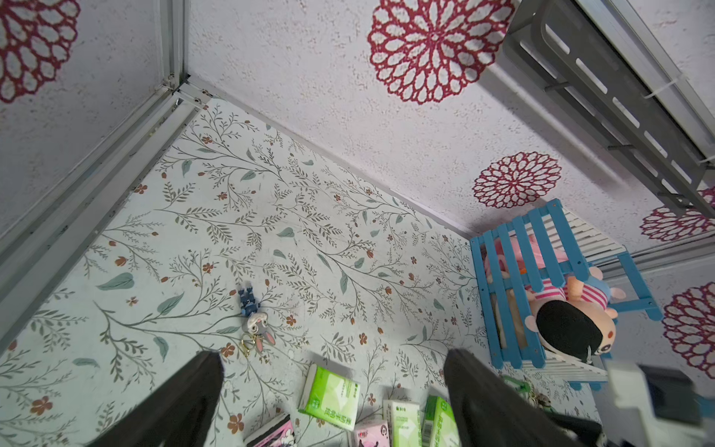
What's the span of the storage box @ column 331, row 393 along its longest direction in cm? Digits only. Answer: 7.7
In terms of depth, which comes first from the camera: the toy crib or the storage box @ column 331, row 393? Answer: storage box
